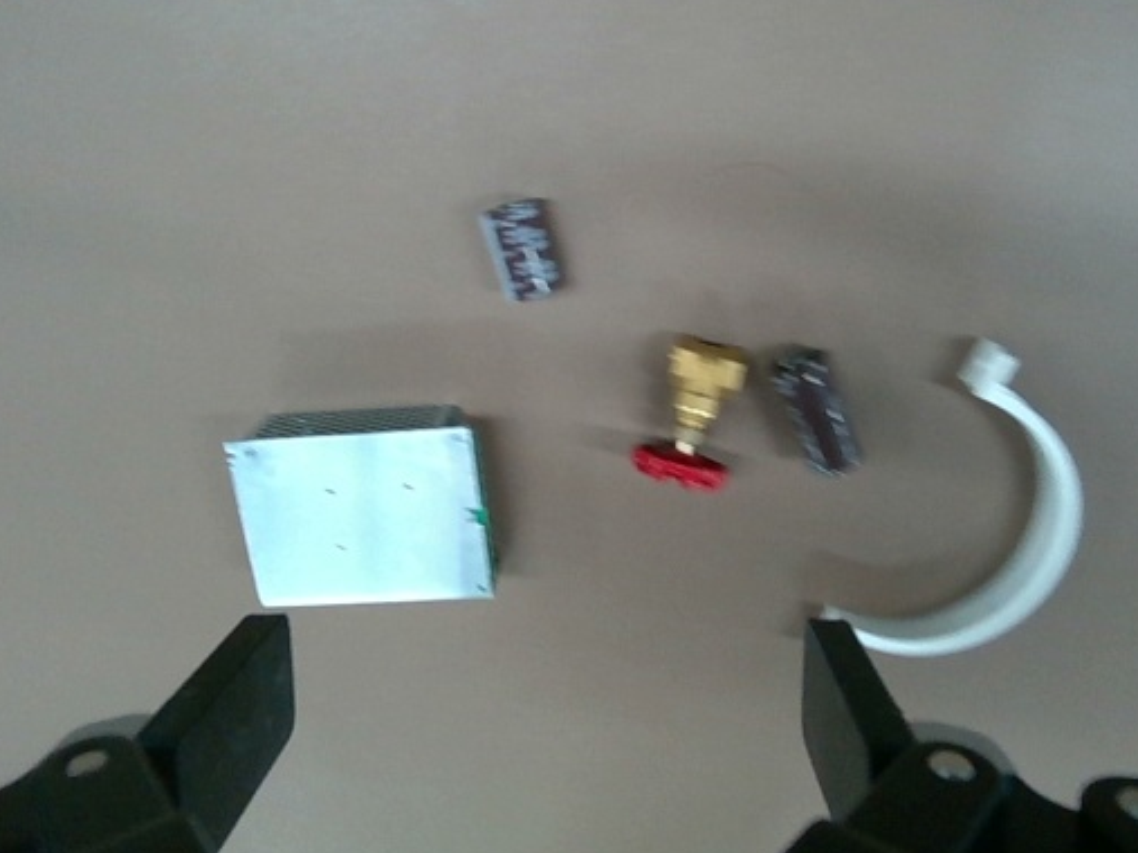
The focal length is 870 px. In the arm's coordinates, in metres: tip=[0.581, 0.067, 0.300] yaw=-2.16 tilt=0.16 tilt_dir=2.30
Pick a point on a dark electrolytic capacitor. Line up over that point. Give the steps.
Dark electrolytic capacitor: at (802, 373)
Going straight down, the gripper lands at: (604, 317)
Error right in the image ≈ 0.101 m
Error up in the image ≈ -0.027 m
Image right, in the arm's axes = (cos(yaw), sin(yaw)) = (cos(-2.16), sin(-2.16)) = (-0.556, -0.831)
Image up, in the arm's axes = (-sin(yaw), cos(yaw)) = (0.831, -0.556)
Move = error right · image right + error up · image up = 0.101 · (-0.556, -0.831) + (-0.027) · (0.831, -0.556) = (-0.079, -0.069) m
Goal = tip + move = (0.581, 0.067) + (-0.079, -0.069) = (0.502, -0.002) m
Distance to move = √((-0.079)² + (-0.069)²) = 0.105 m
Lined up before moving (within 0.02 m)? 0.105 ≥ 0.02, so no
